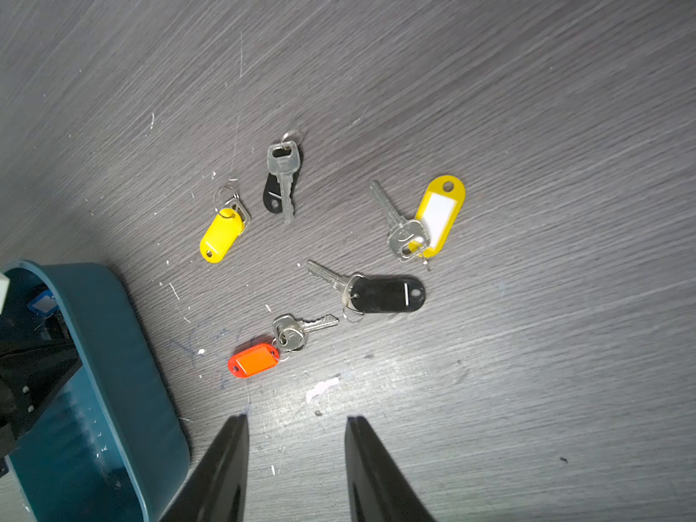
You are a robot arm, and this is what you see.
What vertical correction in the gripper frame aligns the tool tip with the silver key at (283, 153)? The up/down move of the end effector in its own frame that lines it up with the silver key at (283, 153) is 5.9 centimeters up.
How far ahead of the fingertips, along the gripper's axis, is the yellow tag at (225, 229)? Still 15.7 centimeters.
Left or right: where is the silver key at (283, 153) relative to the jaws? Left.
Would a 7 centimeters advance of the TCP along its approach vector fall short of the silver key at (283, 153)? yes
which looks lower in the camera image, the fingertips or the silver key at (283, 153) In the camera image, the fingertips appear lower than the silver key at (283, 153).
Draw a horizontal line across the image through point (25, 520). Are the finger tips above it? Yes.
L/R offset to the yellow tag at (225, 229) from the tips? For the yellow tag at (225, 229): 6.5 centimeters to the left.
